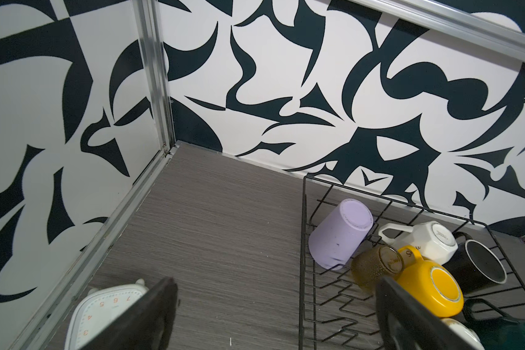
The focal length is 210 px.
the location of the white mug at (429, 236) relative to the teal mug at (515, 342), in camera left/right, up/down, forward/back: 2.8 inches to the left, 5.1 inches up and 3.1 inches forward
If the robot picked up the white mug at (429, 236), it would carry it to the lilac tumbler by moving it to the left in the frame.
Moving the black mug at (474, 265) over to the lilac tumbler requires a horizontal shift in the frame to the left.
